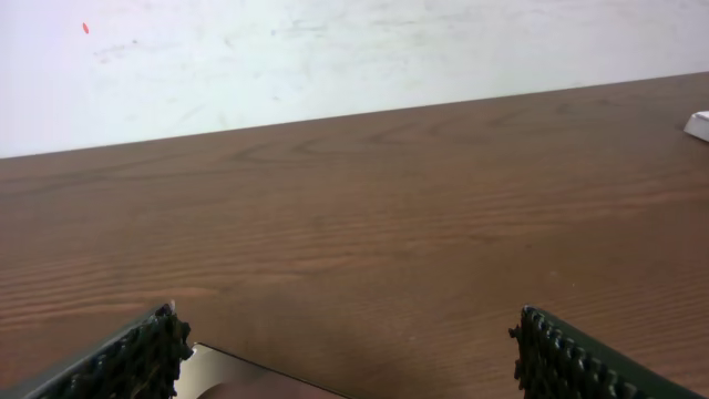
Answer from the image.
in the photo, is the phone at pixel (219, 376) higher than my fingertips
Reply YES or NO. NO.
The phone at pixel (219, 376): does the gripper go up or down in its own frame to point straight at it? Shift down.
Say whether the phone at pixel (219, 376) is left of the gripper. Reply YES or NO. YES
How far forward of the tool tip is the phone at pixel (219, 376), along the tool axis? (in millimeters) 92 mm or so.
